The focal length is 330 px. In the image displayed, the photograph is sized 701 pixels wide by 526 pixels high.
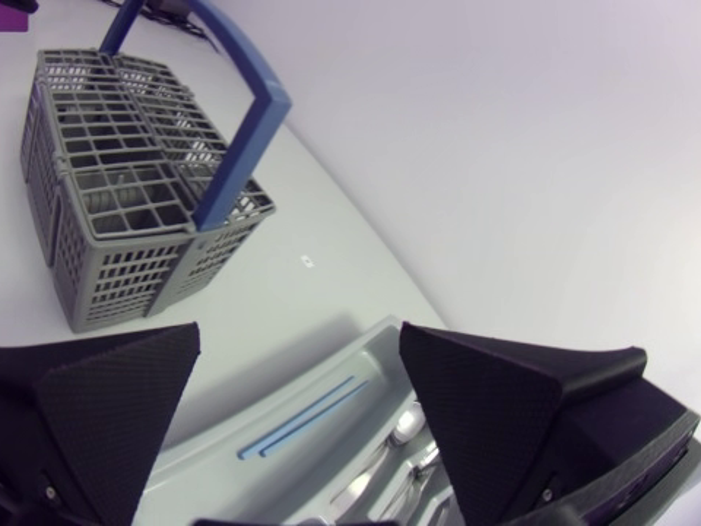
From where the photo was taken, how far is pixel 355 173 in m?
0.686

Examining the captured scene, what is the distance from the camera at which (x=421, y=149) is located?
61.8 centimetres

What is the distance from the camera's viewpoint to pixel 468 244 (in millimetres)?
621

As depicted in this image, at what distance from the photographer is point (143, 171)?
162 millimetres

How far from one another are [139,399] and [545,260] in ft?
2.155

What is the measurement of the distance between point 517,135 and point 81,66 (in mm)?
647

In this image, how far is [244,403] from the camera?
25.4 centimetres

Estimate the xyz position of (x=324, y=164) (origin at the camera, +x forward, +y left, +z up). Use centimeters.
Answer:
(71.0, 5.3, 21.7)

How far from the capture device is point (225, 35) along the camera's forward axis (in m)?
0.132

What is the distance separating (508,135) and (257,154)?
54.9 centimetres

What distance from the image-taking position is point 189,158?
200mm

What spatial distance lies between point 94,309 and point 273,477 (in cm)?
18.9

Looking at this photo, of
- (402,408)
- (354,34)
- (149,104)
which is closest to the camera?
(149,104)

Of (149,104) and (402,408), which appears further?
(402,408)

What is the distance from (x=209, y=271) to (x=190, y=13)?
3.289ft

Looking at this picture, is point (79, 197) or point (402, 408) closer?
point (79, 197)

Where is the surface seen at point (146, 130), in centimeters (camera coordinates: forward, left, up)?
(18.3, 13.7, 9.1)

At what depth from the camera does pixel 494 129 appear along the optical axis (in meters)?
0.548

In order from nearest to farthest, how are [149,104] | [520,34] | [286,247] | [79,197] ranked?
[79,197]
[149,104]
[286,247]
[520,34]

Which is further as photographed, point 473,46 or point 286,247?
point 473,46

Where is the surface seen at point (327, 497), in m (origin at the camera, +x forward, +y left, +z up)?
(0.200, 0.010, -0.172)

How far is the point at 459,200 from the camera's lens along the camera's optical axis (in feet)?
2.004

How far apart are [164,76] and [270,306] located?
263 mm
